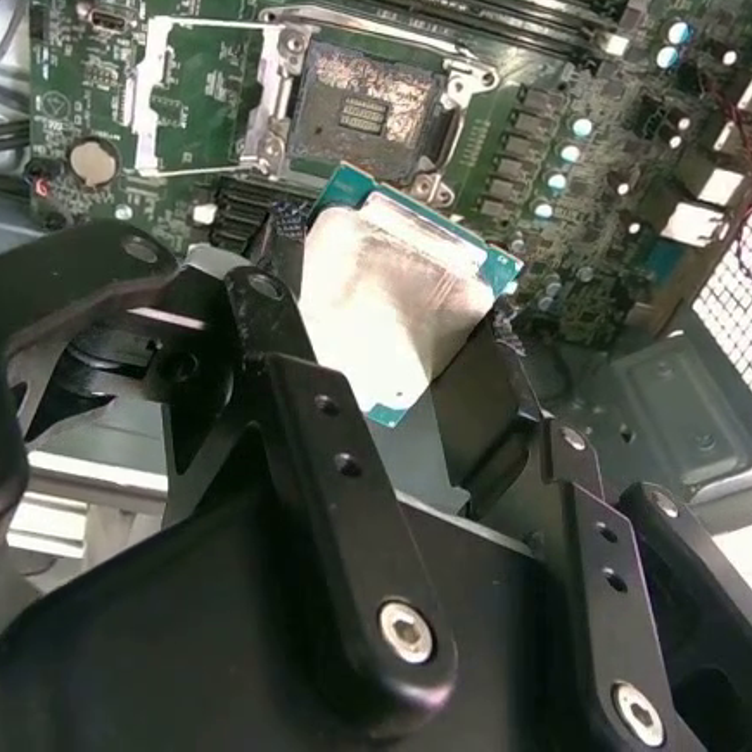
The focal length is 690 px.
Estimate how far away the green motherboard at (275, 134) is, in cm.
30.6
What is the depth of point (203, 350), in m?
0.108
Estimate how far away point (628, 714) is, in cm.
6.5
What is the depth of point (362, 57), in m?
0.282
